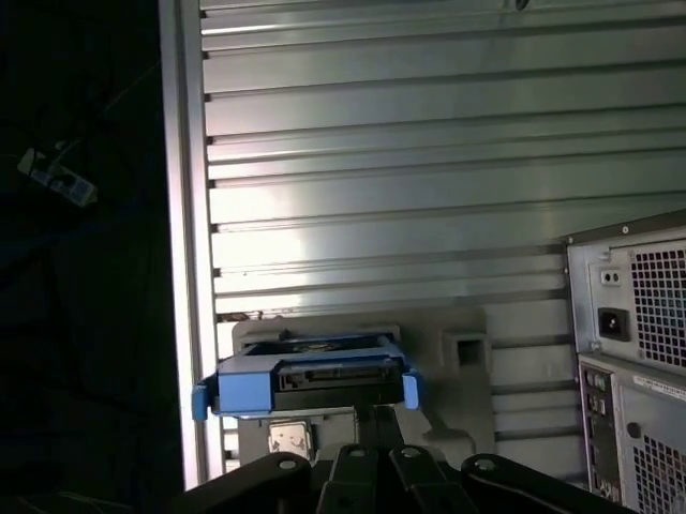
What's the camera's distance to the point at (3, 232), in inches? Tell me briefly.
The camera sees the point at (3, 232) at a depth of 47.1 inches.
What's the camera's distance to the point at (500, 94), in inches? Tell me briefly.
The camera sees the point at (500, 94) at a depth of 14.9 inches.
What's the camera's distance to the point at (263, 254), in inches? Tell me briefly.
The camera sees the point at (263, 254) at a depth of 14.7 inches.
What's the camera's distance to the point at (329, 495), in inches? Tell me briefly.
The camera sees the point at (329, 495) at a depth of 3.5 inches.
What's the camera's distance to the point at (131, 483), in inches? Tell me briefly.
The camera sees the point at (131, 483) at a depth of 46.6 inches.
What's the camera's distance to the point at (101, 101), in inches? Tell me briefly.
The camera sees the point at (101, 101) at a depth of 48.4 inches.
